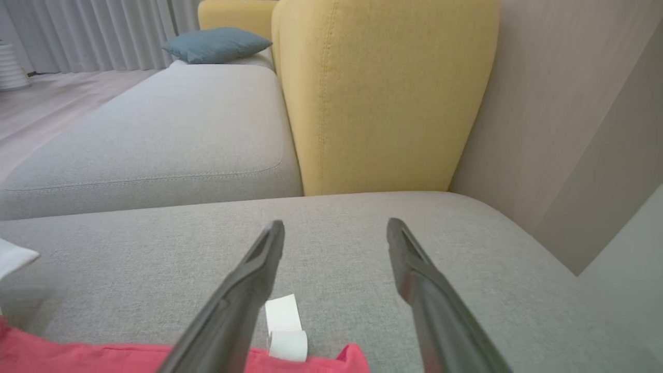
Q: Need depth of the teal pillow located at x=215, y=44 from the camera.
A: 128.6 centimeters
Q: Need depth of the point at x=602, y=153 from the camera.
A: 31.7 centimeters
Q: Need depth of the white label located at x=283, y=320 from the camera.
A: 20.1 centimeters
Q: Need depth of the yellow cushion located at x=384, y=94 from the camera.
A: 38.1 centimeters
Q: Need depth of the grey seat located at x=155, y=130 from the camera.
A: 53.4 centimeters
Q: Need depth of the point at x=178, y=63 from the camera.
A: 133.1 centimeters
